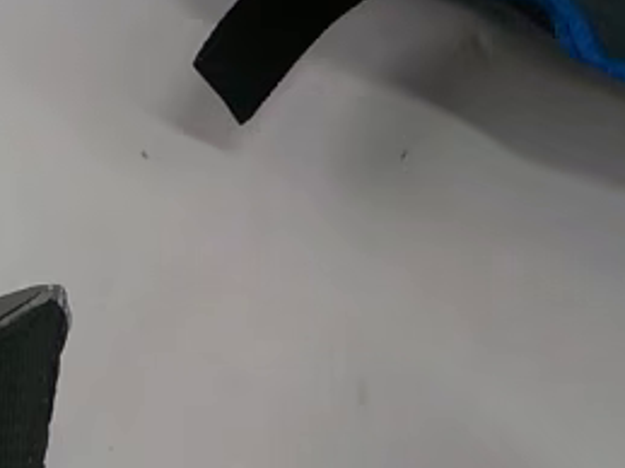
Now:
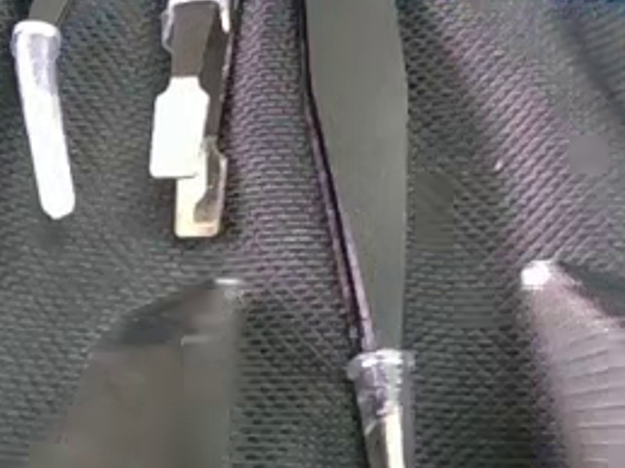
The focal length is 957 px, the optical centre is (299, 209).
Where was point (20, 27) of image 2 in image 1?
out of view
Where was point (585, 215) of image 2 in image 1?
out of view
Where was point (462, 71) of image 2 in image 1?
out of view
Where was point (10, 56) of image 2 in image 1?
out of view
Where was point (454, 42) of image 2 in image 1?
out of view
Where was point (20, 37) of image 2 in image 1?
out of view
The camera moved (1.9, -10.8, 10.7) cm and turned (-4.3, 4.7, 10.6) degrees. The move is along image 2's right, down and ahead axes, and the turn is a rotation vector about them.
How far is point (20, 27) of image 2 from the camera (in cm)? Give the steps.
Match in image 1: out of view, so can't triangulate
Depth by eye ~ 11.5 cm
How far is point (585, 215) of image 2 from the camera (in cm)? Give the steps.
Match in image 1: out of view, so can't triangulate
Depth by eye ~ 11.1 cm
